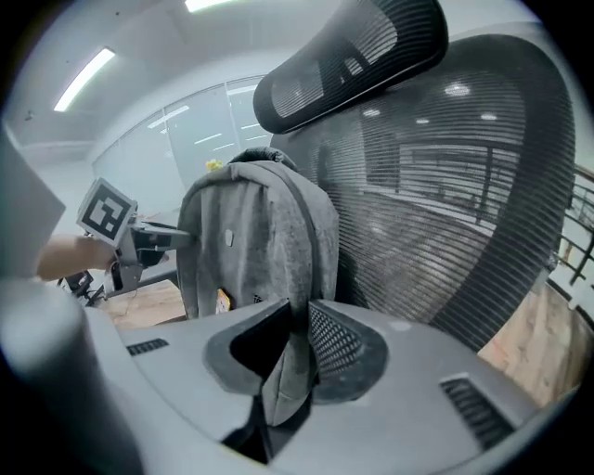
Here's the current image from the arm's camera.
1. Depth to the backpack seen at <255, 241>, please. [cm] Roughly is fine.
about 14 cm
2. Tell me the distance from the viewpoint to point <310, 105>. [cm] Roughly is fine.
about 18 cm
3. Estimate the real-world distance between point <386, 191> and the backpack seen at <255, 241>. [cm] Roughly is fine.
about 14 cm
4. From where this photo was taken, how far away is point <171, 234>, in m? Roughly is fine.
about 0.18 m
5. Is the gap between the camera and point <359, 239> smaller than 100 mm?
no
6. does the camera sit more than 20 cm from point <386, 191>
no
